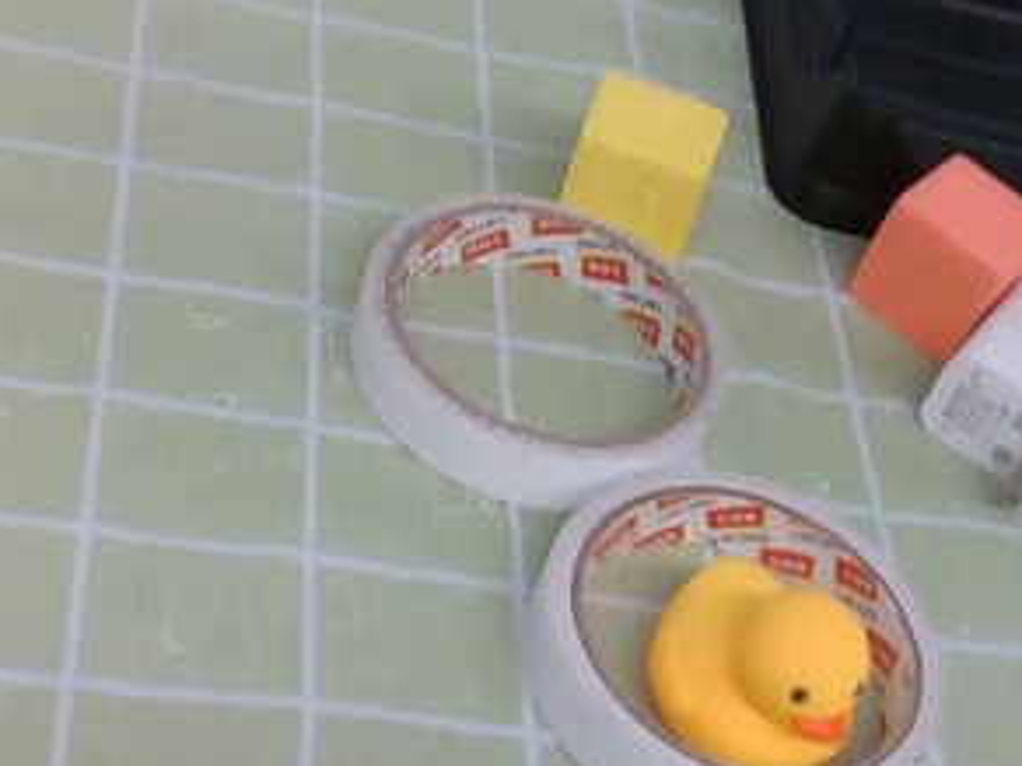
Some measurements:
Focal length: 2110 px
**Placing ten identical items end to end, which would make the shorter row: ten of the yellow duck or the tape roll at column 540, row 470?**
the yellow duck

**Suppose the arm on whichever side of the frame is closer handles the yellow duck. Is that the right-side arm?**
yes

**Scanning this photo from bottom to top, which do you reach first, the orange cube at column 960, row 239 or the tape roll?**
the tape roll

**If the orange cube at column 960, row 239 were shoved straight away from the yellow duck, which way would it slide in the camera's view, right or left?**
right

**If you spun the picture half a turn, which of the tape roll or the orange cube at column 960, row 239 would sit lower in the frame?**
the orange cube

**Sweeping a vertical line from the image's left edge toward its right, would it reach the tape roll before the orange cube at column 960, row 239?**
yes

